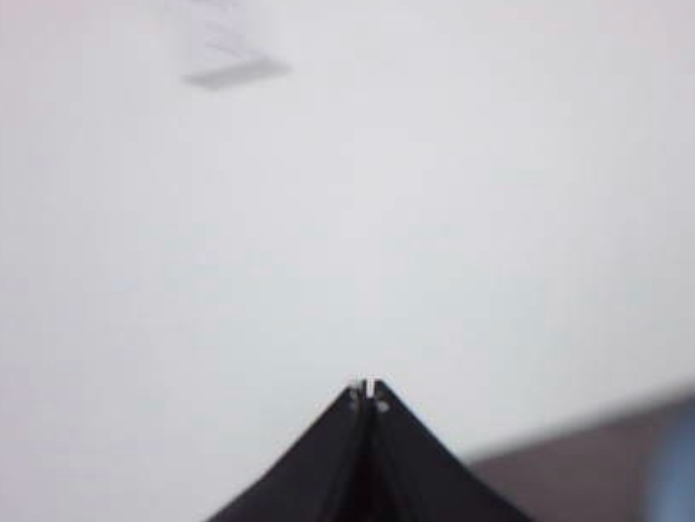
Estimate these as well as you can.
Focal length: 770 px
Pixel (53, 327) is at a depth of 76.7 centimeters.
The distance separating pixel (544, 144) and pixel (378, 12) is roughly 22.1 centimeters.
The direct distance between pixel (561, 478) and pixel (53, 327) works out to 54.5 centimeters.
Measured from the camera, pixel (244, 441) is 81.7 centimeters away.
The picture puts pixel (378, 12) at a depth of 76.4 centimeters.
The 3D distance between pixel (304, 207) and pixel (416, 410) comes to 25.7 centimeters.
Pixel (416, 410) has a depth from the camera of 84.4 centimeters.
